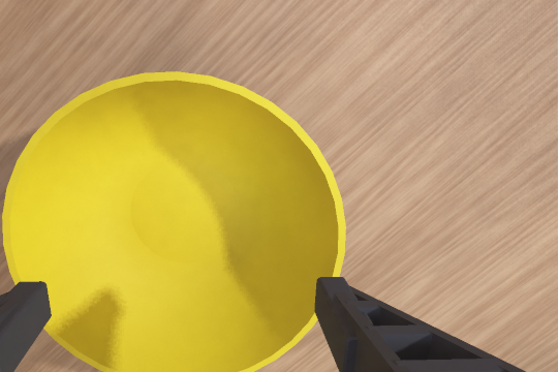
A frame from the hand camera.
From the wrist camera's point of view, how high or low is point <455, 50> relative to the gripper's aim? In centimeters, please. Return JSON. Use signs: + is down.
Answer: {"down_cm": -7.2}
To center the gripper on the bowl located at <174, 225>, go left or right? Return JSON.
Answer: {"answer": "left"}
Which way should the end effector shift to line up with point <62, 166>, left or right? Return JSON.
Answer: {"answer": "left"}
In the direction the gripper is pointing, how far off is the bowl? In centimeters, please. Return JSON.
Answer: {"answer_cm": 8.9}
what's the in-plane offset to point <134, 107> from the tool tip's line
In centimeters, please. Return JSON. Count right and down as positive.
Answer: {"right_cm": -2.4, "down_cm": -4.7}
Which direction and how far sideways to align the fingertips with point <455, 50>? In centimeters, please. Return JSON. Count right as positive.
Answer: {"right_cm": 12.3}
